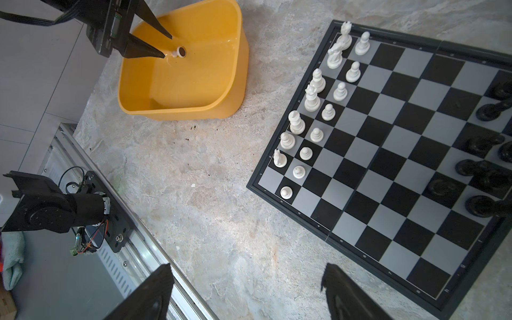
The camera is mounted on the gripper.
Input: Assuming x increases rightward, does the pawn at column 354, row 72 have a larger x-coordinate than the image's centre pixel?
Output: yes
Input: Suppose a robot drags the pawn a little to the left. Relative to the image, is that toward the centre or away from the centre?
Output: toward the centre
